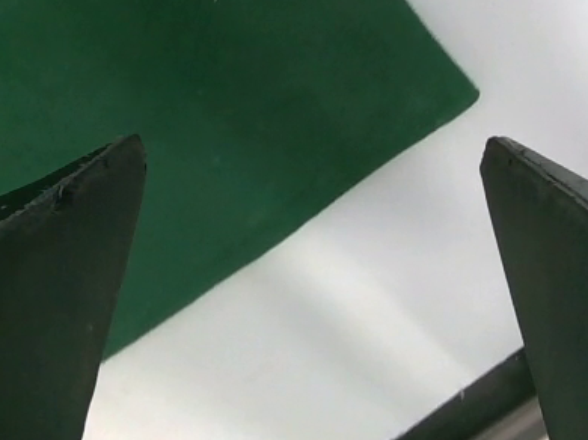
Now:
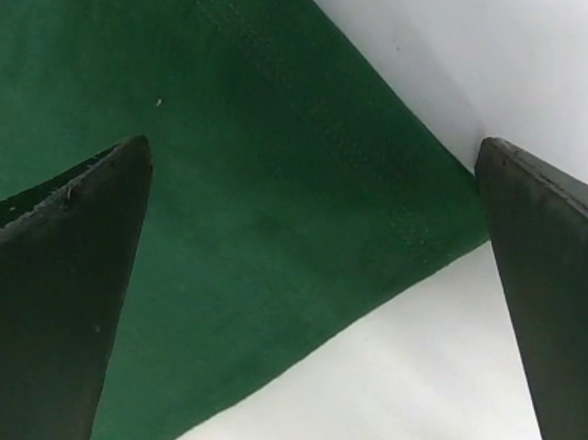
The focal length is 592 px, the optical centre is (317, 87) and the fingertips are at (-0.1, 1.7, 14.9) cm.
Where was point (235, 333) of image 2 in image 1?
[260, 197]
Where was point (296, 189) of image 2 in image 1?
[320, 72]
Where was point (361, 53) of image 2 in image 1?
out of view
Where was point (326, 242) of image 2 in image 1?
[341, 115]
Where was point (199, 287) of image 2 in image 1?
[232, 158]
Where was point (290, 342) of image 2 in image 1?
[305, 202]
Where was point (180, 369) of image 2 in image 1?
[208, 233]
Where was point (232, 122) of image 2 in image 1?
[275, 17]
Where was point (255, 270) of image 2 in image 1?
[280, 142]
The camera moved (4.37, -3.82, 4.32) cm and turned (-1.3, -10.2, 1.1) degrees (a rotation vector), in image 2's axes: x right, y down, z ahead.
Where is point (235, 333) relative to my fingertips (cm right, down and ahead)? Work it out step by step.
Match in image 1: (260, 197)
Lens distortion: small
With the camera's turn undone = (260, 197) rotated by (1.3, 10.2, -1.1) degrees = (368, 183)
Shift in y = 183 − 333 = -150 px
Pixels from centre = 183 − 87 = 96 px
Depth = (focal length × move down − pixels from centre × move ahead) ÷ shift = (592 × (-3.82) − 96 × 4.32) ÷ (-150) = (-2261.44 − 414.72) ÷ (-150) = -2676.16 ÷ (-150) = 17.8 cm
Right of the camera = (x − centre x) × depth ÷ focal length = (235 − 317) × 17.8 ÷ 592 = -2.5 cm
Down from the camera = (y − centre y) × depth ÷ focal length = (333 − 87) × 17.8 ÷ 592 = 7.4 cm
From the fingertips = (right, down, depth) − fingertips = (-2.5, 7.4, 17.8) − (-0.1, 1.7, 14.9) = (-2.4, 5.7, 2.9) cm
Would the fingertips close on that exact spot? no
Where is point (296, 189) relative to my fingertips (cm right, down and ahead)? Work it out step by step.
Match in image 1: (320, 72)
Lens distortion: small
With the camera's turn undone = (320, 72) rotated by (1.3, 10.2, -1.1) degrees = (426, 57)
Shift in y = 57 − 189 = -132 px
Pixels from centre = 57 − 87 = -30 px
Depth = (focal length × move down − pixels from centre × move ahead) ÷ shift = (592 × (-3.82) − (-30) × 4.32) ÷ (-132) = (-2261.44 − (-129.6)) ÷ (-132) = -2131.84 ÷ (-132) = 16.2 cm
Right of the camera = (x − centre x) × depth ÷ focal length = (296 − 317) × 16.2 ÷ 592 = -0.6 cm
Down from the camera = (y − centre y) × depth ÷ focal length = (189 − 87) × 16.2 ÷ 592 = 2.8 cm
From the fingertips = (right, down, depth) − fingertips = (-0.6, 2.8, 16.2) − (-0.1, 1.7, 14.9) = (-0.5, 1.1, 1.3) cm
Would the fingertips close on that exact spot? maybe
